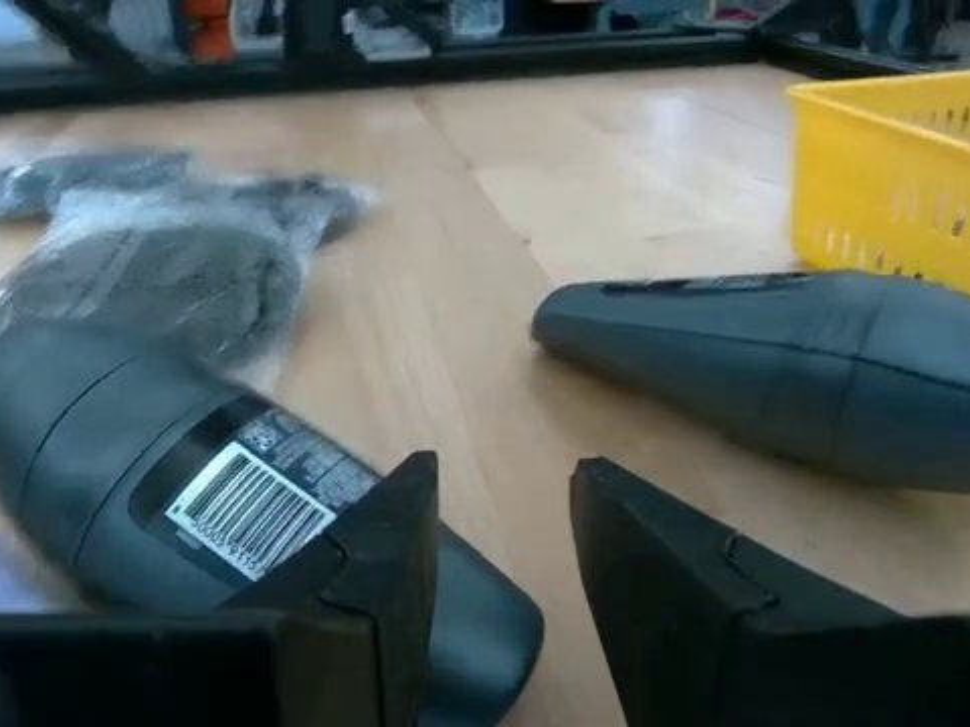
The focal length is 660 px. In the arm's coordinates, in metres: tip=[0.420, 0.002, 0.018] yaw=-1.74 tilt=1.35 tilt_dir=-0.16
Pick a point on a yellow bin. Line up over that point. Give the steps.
Yellow bin: pixel (938, 150)
Spot straight below the gripper: (499, 547)
Offset right in the picture ≈ 0.114 m
Offset up in the picture ≈ 0.082 m
Picture right, in the arm's axes = (cos(yaw), sin(yaw)) = (cos(-1.74), sin(-1.74)) = (-0.168, -0.986)
Picture up, in the arm's axes = (-sin(yaw), cos(yaw)) = (0.986, -0.168)
Move = offset right × picture right + offset up × picture up = 0.114 × (-0.168, -0.986) + 0.082 × (0.986, -0.168) = (0.062, -0.126) m
New position = tip + move = (0.420, 0.002) + (0.062, -0.126) = (0.482, -0.124) m
Length of the move = √(0.062² + (-0.126)²) = 0.140 m
Lined up before the move (within 0.02 m)? 0.140 ≥ 0.02, so no
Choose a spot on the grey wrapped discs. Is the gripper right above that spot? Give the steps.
Grey wrapped discs: pixel (120, 255)
Spot straight below the gripper: (499, 547)
Offset right in the picture ≈ -0.111 m
Offset up in the picture ≈ 0.111 m
Picture right, in the arm's axes = (cos(yaw), sin(yaw)) = (cos(-1.74), sin(-1.74)) = (-0.168, -0.986)
Picture up, in the arm's axes = (-sin(yaw), cos(yaw)) = (0.986, -0.168)
Move = offset right × picture right + offset up × picture up = -0.111 × (-0.168, -0.986) + 0.111 × (0.986, -0.168) = (0.128, 0.091) m
New position = tip + move = (0.420, 0.002) + (0.128, 0.091) = (0.548, 0.093) m
Length of the move = √(0.128² + 0.091²) = 0.157 m
Lined up (within 0.02 m)? 0.157 ≥ 0.02, so no
